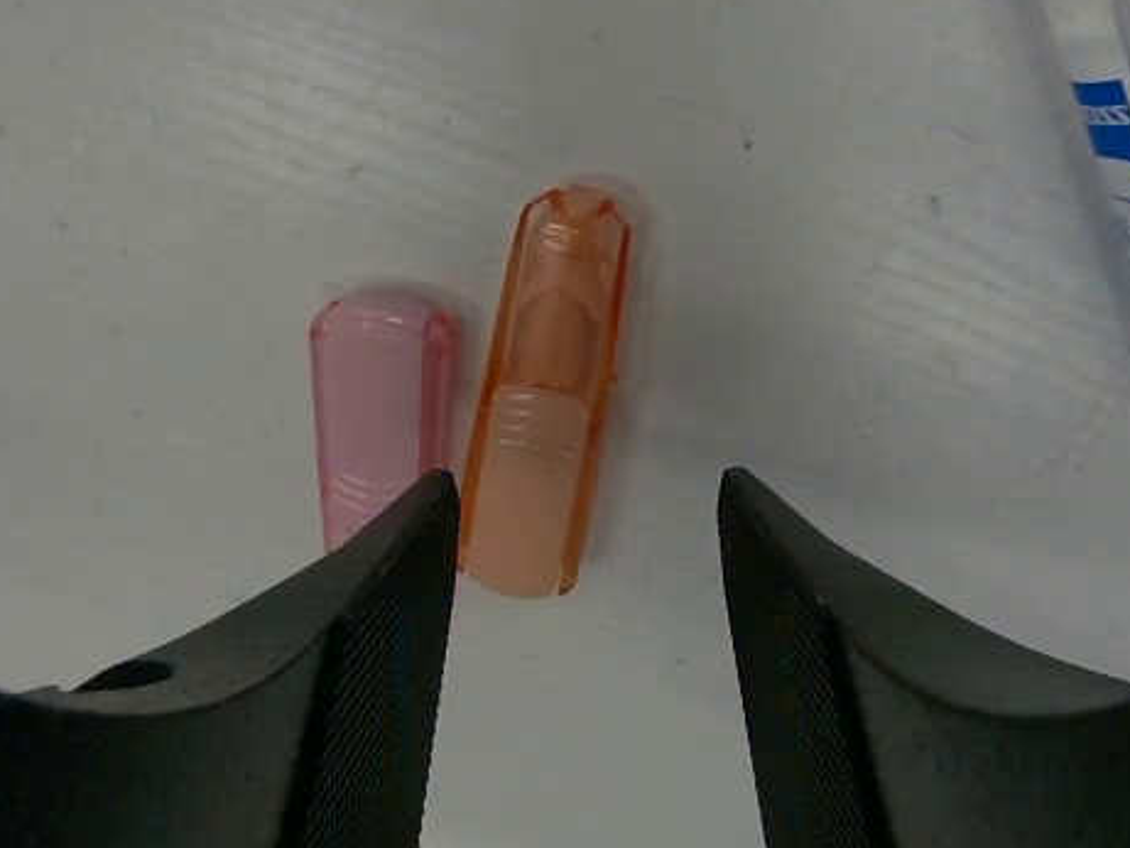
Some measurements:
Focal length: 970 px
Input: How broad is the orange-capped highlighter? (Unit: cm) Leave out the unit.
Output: 2.3
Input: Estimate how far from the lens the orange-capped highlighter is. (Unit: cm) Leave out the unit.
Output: 18.8
